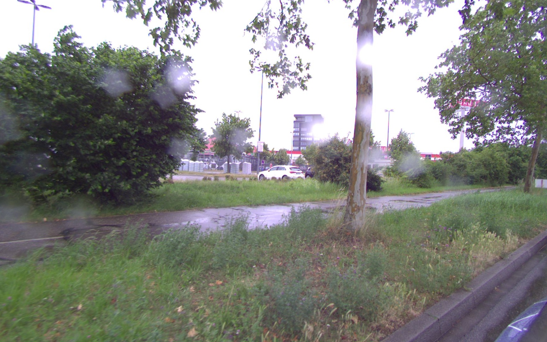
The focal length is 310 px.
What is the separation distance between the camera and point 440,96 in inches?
586

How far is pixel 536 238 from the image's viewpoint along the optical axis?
6.56 meters

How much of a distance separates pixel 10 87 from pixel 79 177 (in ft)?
8.78

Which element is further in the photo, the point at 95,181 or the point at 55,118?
the point at 95,181

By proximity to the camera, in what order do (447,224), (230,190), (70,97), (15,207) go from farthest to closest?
(230,190) > (15,207) > (70,97) > (447,224)

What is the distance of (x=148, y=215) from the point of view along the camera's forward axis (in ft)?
27.3

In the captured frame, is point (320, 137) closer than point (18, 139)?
No

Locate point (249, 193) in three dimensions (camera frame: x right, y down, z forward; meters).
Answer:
(-1.09, 0.98, 13.79)

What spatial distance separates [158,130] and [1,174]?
12.4ft

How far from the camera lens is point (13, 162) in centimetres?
735

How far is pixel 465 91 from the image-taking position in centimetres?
1696

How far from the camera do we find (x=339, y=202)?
600 cm

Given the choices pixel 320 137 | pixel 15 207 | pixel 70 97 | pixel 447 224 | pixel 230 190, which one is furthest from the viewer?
pixel 320 137

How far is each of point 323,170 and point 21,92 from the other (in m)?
14.1

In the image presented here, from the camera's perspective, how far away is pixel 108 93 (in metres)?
8.51

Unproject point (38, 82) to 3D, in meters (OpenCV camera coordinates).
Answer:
(-5.87, -2.13, 7.69)

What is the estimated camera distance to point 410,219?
25.6 feet

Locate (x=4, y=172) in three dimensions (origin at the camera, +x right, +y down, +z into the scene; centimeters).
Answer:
(-656, 3, 749)

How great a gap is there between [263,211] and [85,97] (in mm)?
6099

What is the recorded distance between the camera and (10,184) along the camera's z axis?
7713 millimetres

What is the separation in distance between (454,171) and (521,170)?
17.8 meters

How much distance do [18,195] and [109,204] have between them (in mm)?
2543

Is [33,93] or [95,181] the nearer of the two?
[33,93]
